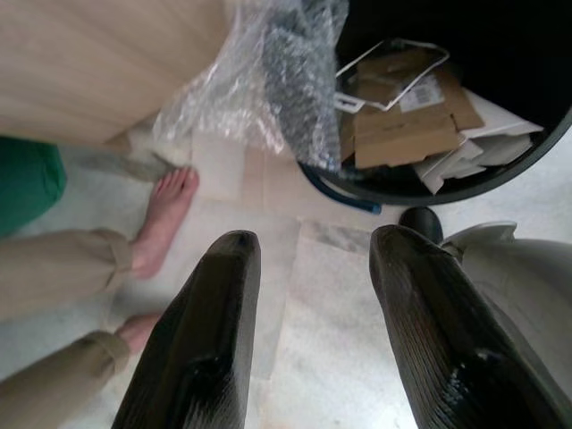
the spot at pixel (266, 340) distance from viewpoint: 26.6 inches
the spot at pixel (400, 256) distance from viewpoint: 3.1 inches
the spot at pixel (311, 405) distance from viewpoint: 25.7 inches
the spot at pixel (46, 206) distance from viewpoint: 33.7 inches
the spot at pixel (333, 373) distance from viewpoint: 25.2 inches
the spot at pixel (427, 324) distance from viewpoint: 2.5 inches
